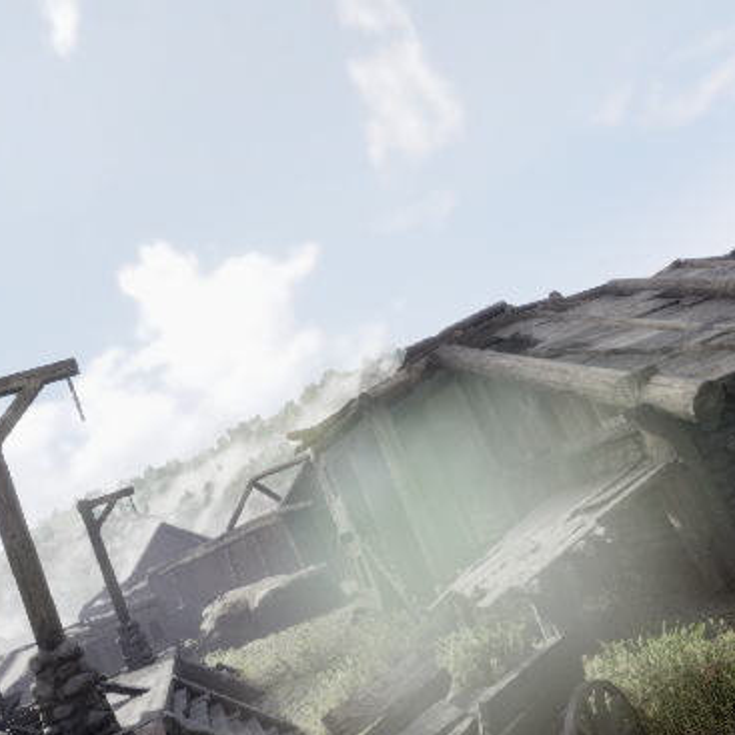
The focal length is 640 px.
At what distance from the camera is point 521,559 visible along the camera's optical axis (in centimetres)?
899

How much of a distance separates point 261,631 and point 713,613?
2167cm

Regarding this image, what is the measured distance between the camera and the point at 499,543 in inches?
416

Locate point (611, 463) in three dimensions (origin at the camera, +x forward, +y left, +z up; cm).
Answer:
(1072, -399, -167)

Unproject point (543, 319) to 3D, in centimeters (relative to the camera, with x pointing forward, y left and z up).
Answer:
(1513, -395, 95)

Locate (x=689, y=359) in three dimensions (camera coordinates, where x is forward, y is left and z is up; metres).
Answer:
(10.46, -5.00, 0.02)

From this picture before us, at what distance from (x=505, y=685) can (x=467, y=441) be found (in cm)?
1051

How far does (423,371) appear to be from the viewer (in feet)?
47.6

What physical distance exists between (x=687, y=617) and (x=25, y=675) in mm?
24405

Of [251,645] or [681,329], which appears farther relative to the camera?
[251,645]

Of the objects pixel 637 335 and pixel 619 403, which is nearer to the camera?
pixel 619 403

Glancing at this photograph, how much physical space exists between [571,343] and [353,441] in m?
5.40

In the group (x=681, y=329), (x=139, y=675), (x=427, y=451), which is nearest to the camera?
(x=681, y=329)

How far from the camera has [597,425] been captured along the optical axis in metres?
10.9

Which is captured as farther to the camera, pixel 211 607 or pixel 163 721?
pixel 211 607

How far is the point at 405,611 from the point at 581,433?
24.4 feet

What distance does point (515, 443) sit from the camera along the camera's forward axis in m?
13.2

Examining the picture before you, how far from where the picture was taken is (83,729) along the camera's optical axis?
21.9 feet

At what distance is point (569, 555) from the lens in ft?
27.9

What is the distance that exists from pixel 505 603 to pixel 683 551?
3660mm

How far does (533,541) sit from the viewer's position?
963 cm

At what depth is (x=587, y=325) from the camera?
13.8 metres

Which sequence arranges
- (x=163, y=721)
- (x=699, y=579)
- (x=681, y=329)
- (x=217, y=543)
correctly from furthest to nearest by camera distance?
(x=217, y=543), (x=681, y=329), (x=699, y=579), (x=163, y=721)
